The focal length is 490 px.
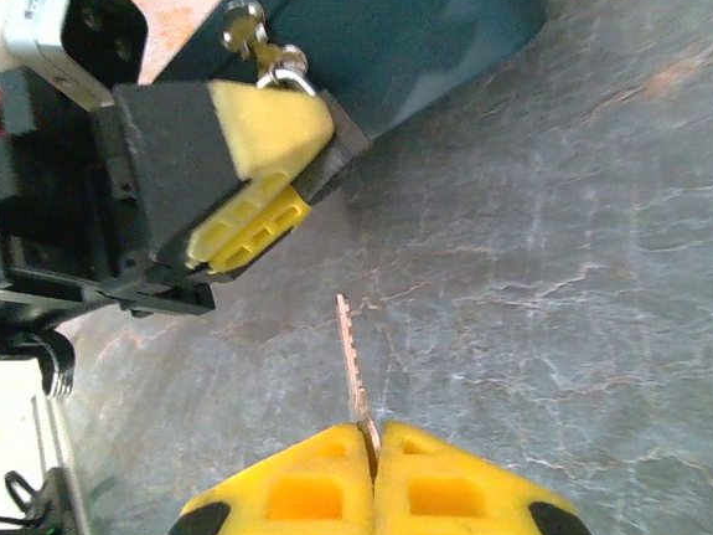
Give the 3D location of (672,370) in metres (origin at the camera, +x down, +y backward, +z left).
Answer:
(0.029, -0.131, -0.088)

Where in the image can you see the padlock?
[273, 57]

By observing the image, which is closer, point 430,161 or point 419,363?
point 419,363

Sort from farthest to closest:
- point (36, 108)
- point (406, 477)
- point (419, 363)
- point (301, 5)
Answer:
1. point (419, 363)
2. point (301, 5)
3. point (36, 108)
4. point (406, 477)

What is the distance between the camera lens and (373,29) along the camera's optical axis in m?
0.17

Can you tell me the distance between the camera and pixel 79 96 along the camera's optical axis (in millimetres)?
188

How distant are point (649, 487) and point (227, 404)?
229 millimetres

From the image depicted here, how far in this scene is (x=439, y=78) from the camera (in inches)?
6.80

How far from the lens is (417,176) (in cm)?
23.8

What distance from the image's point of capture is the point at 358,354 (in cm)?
22.5

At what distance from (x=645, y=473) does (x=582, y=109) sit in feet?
0.42

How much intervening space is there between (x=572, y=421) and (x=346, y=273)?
13.5 cm

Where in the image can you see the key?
(354, 364)

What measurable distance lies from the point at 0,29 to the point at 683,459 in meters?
0.25

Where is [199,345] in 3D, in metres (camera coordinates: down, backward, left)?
(0.055, -0.347, 0.111)

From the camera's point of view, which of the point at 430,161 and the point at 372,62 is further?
the point at 430,161

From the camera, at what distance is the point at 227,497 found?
2.62 inches

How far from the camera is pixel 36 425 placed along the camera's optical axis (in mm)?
579

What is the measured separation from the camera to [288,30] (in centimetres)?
17.9
